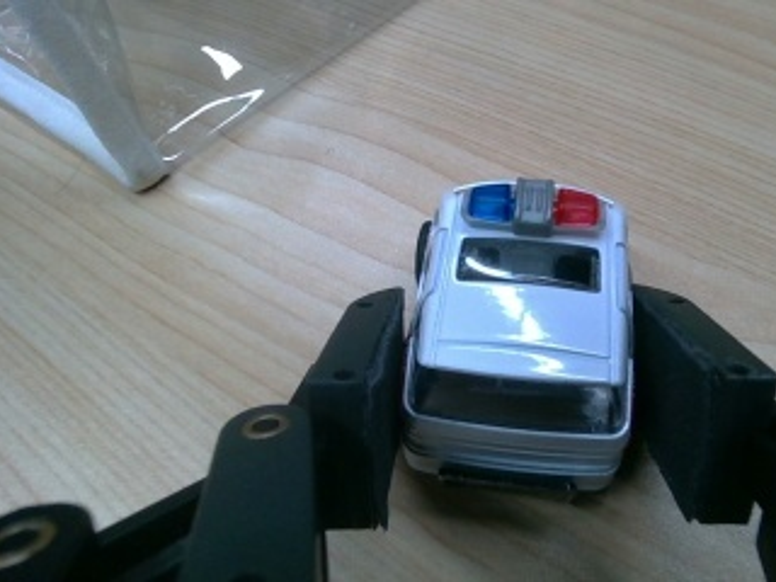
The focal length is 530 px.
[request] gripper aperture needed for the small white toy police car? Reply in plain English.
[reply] About 3.3 centimetres.
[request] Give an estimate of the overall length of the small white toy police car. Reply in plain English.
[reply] It's 5.1 centimetres long.
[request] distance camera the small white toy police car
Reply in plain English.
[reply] Somewhere near 7.6 centimetres.
